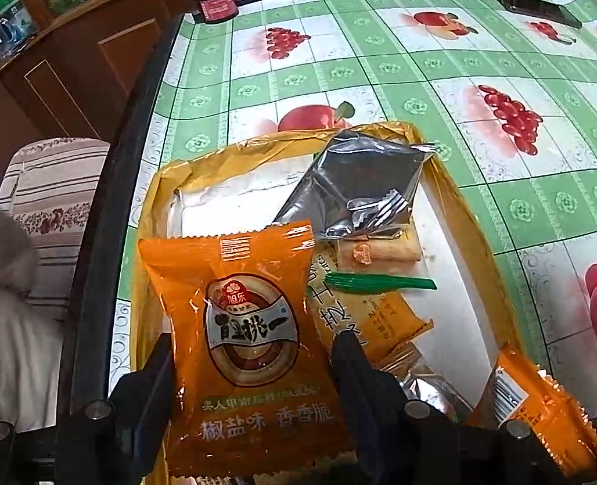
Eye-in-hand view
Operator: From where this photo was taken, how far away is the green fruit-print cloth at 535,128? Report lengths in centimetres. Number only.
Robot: 26.5
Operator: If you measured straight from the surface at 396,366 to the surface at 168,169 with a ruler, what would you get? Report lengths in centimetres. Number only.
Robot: 18.4
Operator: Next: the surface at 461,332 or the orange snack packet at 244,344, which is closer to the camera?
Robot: orange snack packet at 244,344
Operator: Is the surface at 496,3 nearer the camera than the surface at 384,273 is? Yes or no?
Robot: no
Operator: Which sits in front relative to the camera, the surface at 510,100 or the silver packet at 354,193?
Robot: silver packet at 354,193
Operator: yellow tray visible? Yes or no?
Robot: yes
